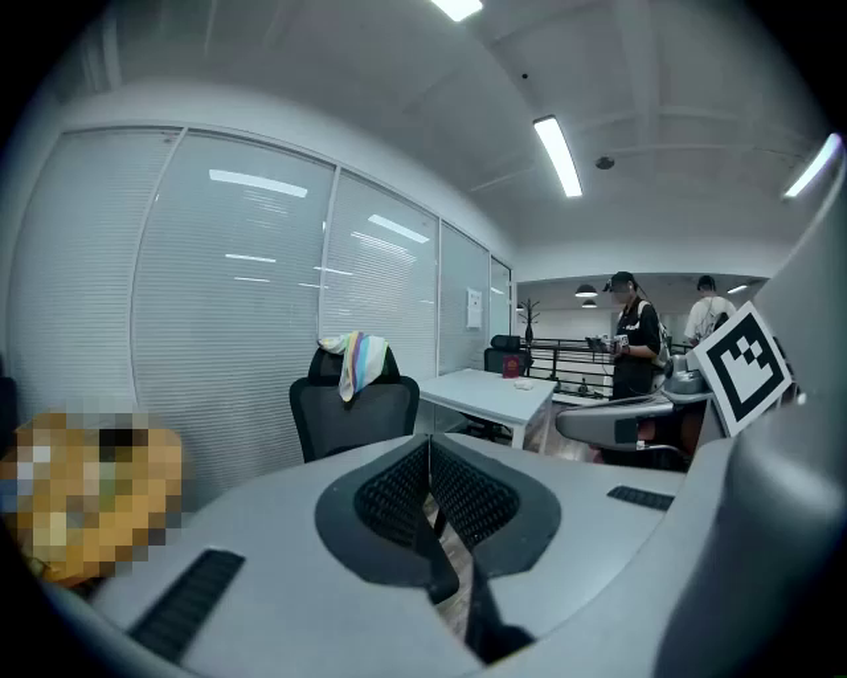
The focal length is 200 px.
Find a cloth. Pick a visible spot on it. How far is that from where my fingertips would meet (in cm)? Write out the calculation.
Where the fingertips would meet: pixel (437, 428), depth: about 11.0 cm
Cloth: pixel (363, 351), depth: about 71.1 cm
Ahead = object depth - fingertip depth = 71.1 - 11.0 = 60.1 cm
Right of the fingertips: about -22.9 cm
Down from the fingertips: about 0.1 cm
Distance = sqrt(ahead^2 + right^2 + down^2) = sqrt(60.1^2 + (-22.9)^2 + 0.1^2) = 64.3 cm
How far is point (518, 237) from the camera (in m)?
3.160
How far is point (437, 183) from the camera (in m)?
1.737
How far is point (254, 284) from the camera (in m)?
0.828
